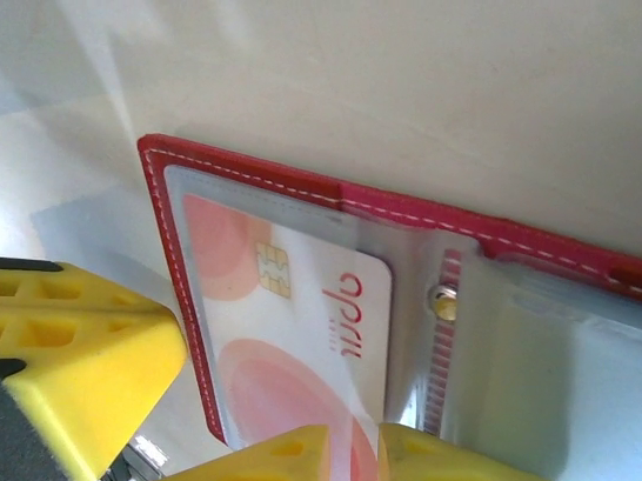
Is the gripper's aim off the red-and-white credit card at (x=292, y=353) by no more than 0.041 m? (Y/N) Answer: Y
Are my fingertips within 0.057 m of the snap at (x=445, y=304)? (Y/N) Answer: Y
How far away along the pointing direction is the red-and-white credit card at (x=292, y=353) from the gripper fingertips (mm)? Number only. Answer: 15
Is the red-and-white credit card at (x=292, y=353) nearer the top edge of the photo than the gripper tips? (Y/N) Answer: Y
